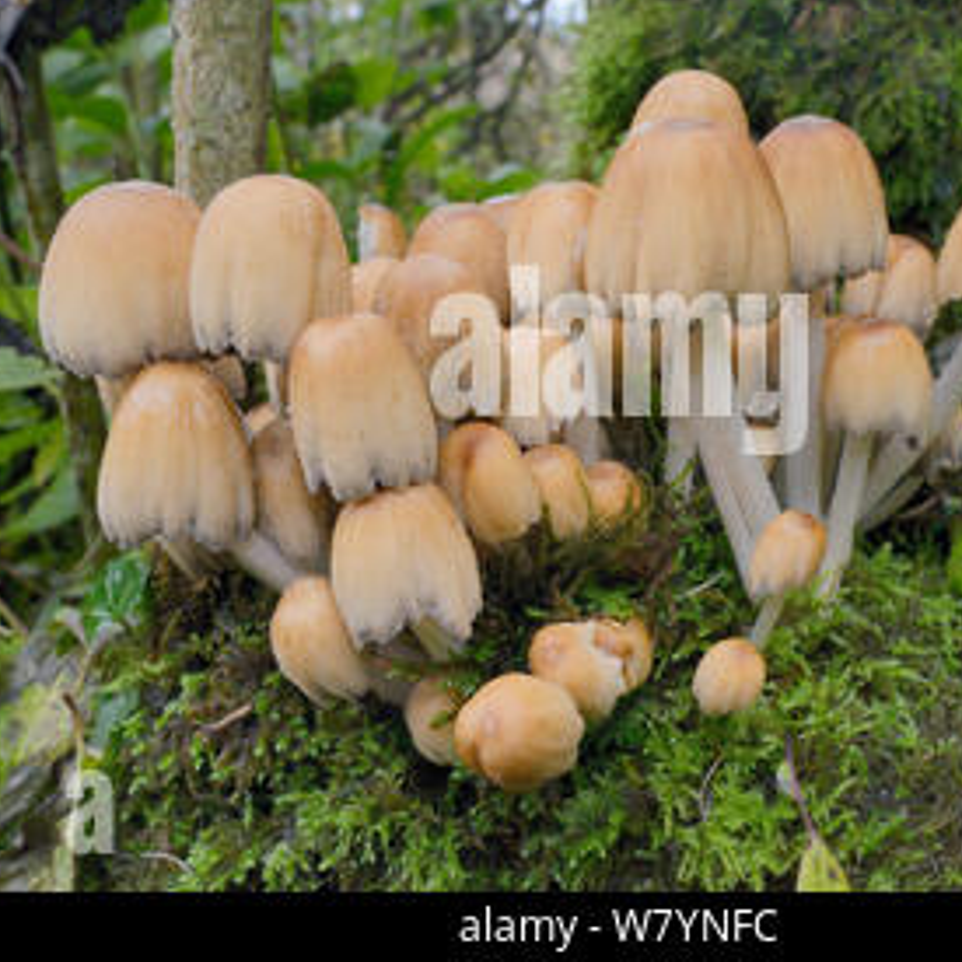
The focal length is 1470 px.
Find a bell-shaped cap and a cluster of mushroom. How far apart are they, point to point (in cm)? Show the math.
Bell-shaped cap: pixel (120, 281), depth ≈ 22.8 cm
Cluster of mushroom: pixel (487, 470), depth ≈ 23.5 cm
Difference in the image plane ≈ 6.4 cm
Depth difference = 23.5 − 22.8 = 0.7 cm
Straight-line distance = √(difference in the image plane² + depth difference²) = √(6.4² + 0.7²) = 6.4 cm
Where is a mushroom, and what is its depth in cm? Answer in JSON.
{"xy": [823, 246], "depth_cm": 24.1}
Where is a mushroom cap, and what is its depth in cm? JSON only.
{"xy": [687, 218], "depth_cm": 21.9}
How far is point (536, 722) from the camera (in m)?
0.214
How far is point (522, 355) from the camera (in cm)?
25.2
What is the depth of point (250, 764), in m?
0.252
